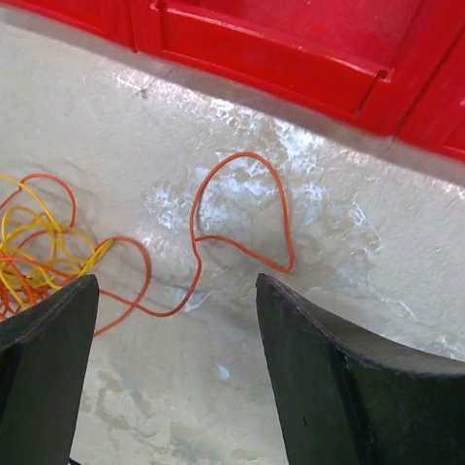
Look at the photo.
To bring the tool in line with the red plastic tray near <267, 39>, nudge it right.
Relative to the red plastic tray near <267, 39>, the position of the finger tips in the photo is lower.
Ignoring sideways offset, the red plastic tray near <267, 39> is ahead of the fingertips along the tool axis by 7.2 cm.
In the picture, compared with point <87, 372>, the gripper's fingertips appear higher.
